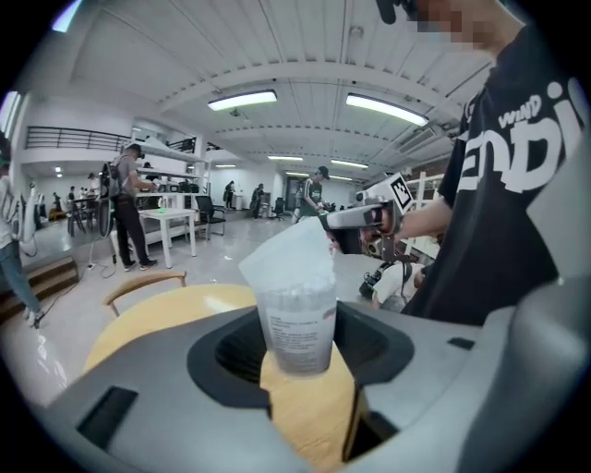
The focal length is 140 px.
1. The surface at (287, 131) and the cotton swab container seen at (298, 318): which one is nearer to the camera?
cotton swab container seen at (298, 318)
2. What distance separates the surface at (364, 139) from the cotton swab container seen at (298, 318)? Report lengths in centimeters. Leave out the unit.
412.8
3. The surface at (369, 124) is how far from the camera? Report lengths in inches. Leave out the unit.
89.2
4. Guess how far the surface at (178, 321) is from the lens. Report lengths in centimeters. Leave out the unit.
26.4
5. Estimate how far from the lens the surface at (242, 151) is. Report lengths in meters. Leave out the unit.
4.663
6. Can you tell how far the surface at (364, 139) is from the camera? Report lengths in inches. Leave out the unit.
115.4
